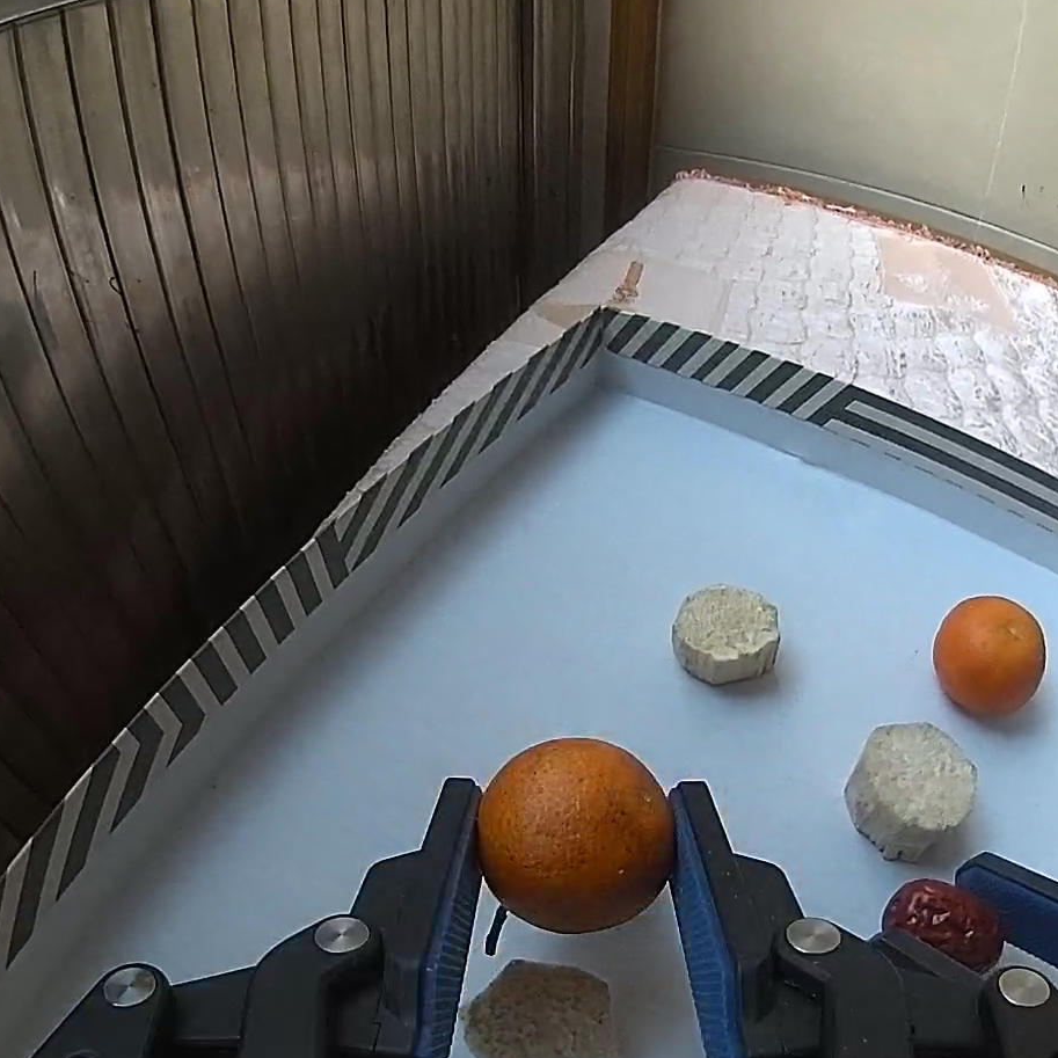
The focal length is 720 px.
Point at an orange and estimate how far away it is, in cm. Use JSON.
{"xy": [577, 841], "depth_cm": 10.0}
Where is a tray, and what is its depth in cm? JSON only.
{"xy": [487, 602], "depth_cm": 20.2}
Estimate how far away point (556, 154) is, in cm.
54.7
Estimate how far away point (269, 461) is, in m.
0.350
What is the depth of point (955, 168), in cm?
55.5
